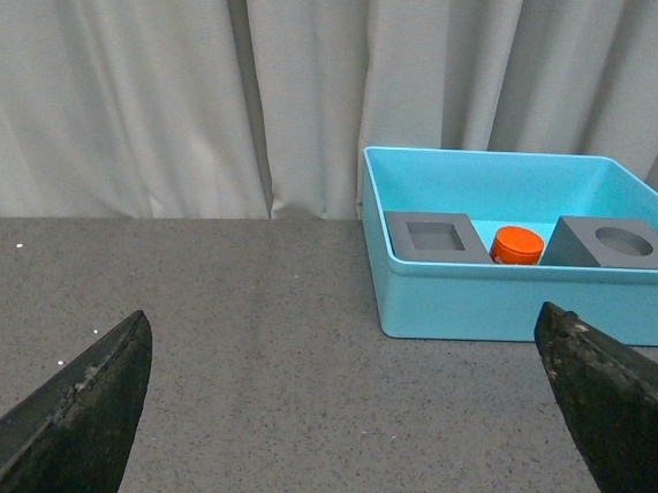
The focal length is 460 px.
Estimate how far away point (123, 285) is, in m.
0.511
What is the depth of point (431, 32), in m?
0.496
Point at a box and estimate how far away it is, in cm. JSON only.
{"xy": [447, 300], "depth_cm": 41.4}
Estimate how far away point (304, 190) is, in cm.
59.9
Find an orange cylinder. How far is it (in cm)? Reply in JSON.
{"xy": [516, 244], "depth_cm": 48.2}
